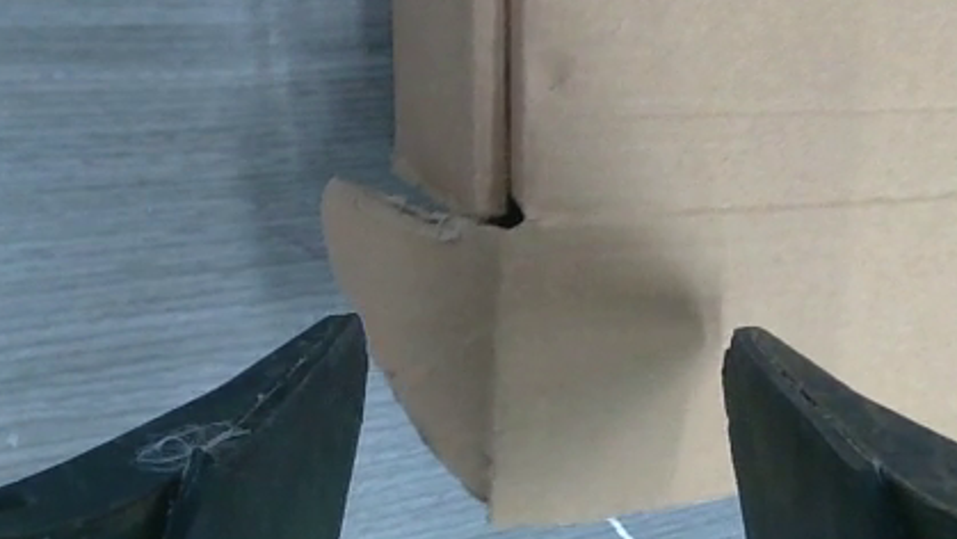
[request] How far do I need to slide sideways to line up with the plain brown cardboard paper box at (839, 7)?
[1] 5.1 centimetres to the right
[2] 5.1 centimetres to the left
[reply] [1] 5.1 centimetres to the right
[request] Going 8.4 centimetres along the direction the fingers point: short of the plain brown cardboard paper box still?
[1] No
[2] Yes
[reply] [1] No
